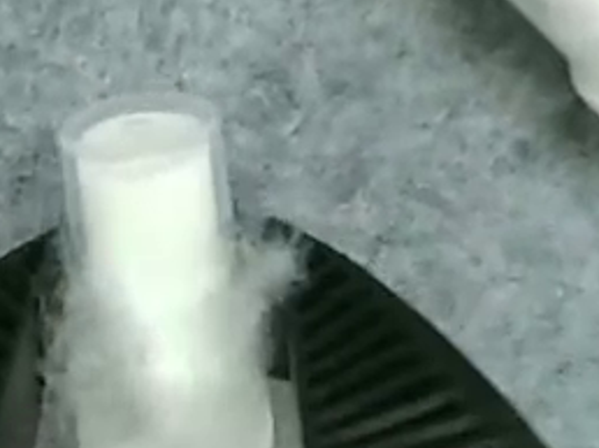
Question: At what distance from the camera does the surface at (59,38) appear (mm)?
Answer: 110 mm

Question: Range to the surface at (22,172) (mm)?
Answer: 117 mm

Question: I want to know how far the surface at (542,82) is from the camera. [mm]
Answer: 121 mm

